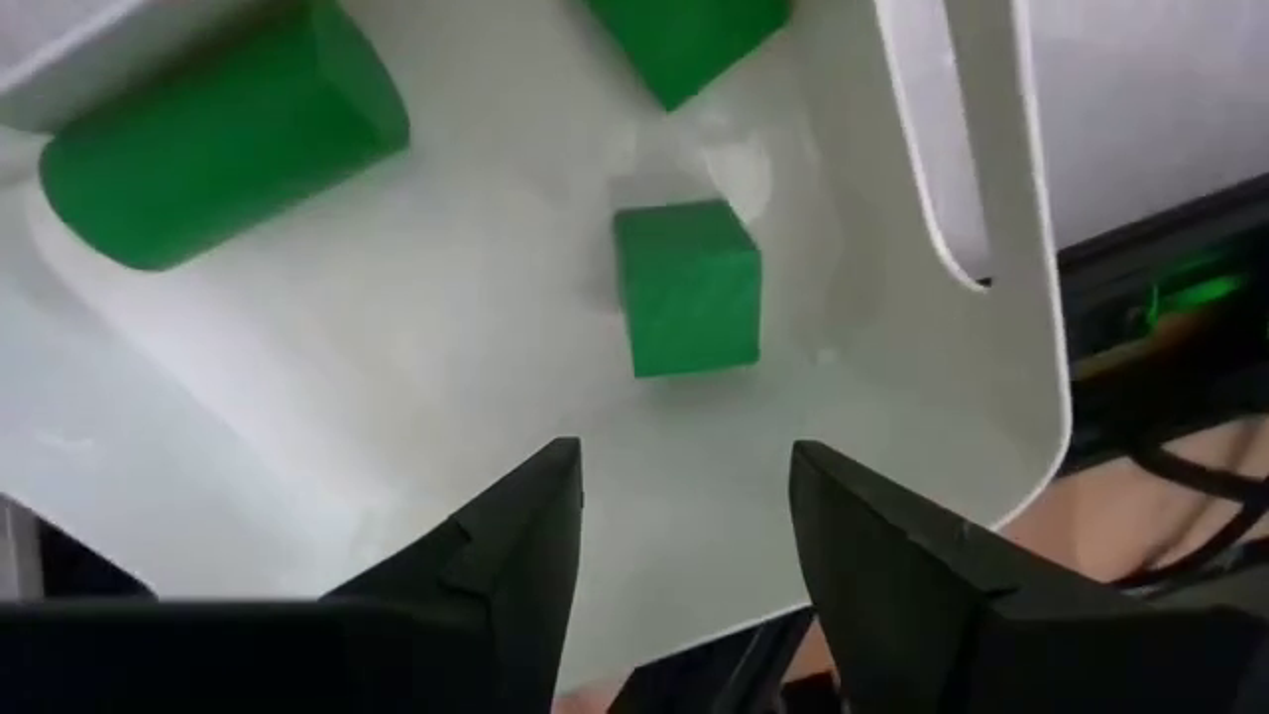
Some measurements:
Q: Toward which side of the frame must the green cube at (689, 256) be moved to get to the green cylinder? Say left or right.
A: Left.
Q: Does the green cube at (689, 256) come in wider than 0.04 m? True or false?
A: False.
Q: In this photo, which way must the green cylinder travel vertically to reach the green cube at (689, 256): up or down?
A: Down.
